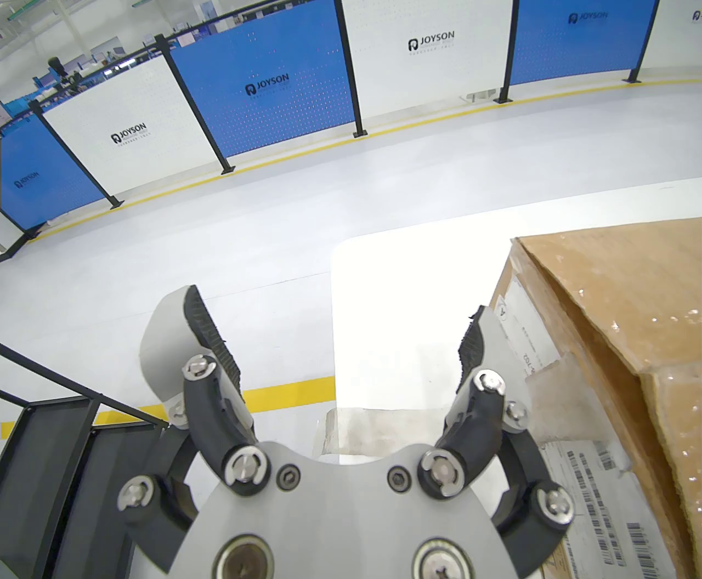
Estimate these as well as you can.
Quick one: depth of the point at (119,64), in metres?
1.95 meters
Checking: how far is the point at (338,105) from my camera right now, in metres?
2.43 meters
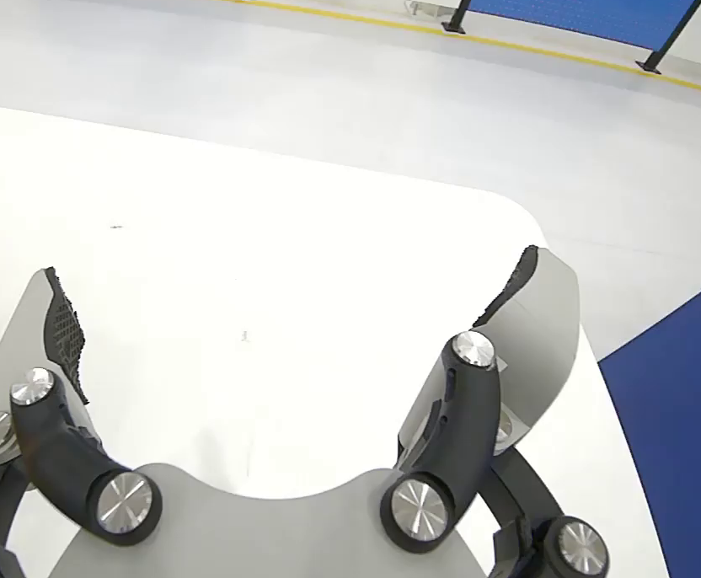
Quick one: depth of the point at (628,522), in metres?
0.32 meters
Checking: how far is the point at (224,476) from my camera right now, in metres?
0.26 meters
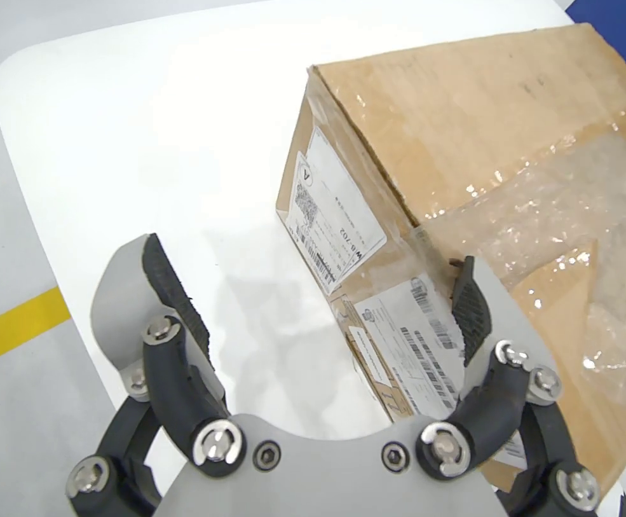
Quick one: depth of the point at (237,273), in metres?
0.27 meters
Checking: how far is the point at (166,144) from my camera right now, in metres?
0.29 meters
